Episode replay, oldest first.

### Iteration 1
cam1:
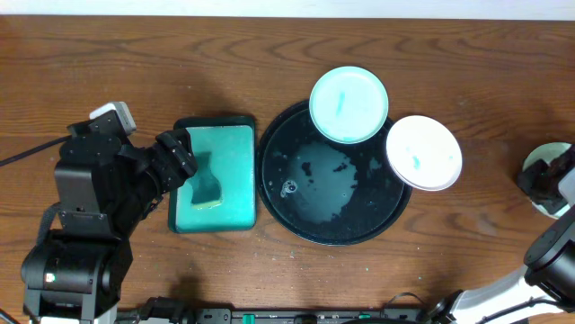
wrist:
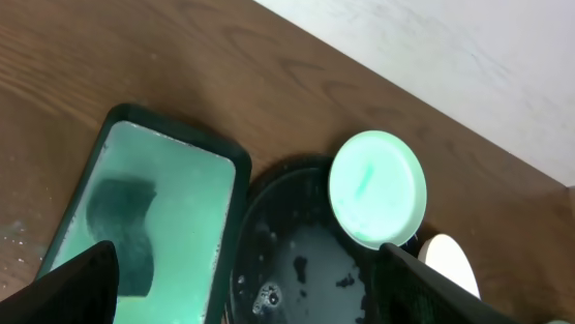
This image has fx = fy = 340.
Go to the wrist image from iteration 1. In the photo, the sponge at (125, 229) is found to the left of the gripper.

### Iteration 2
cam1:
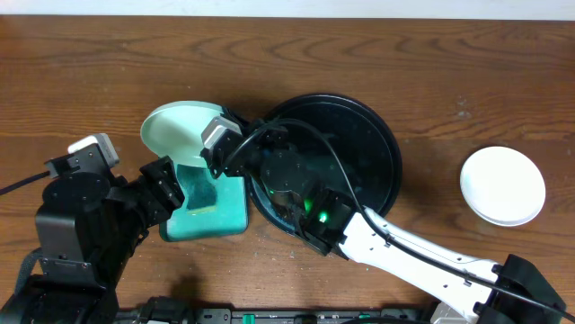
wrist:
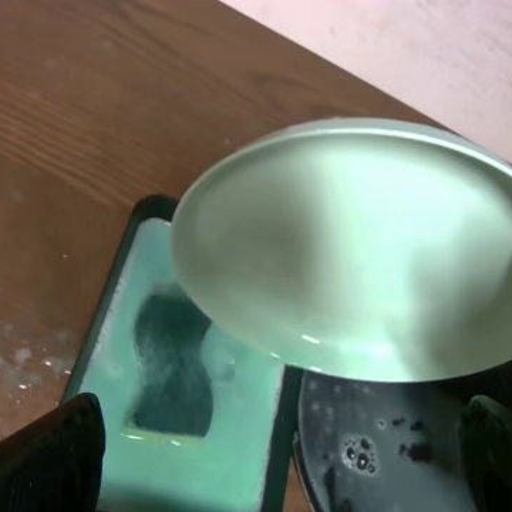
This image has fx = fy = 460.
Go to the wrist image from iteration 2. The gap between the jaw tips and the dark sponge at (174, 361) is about 33.6 cm.
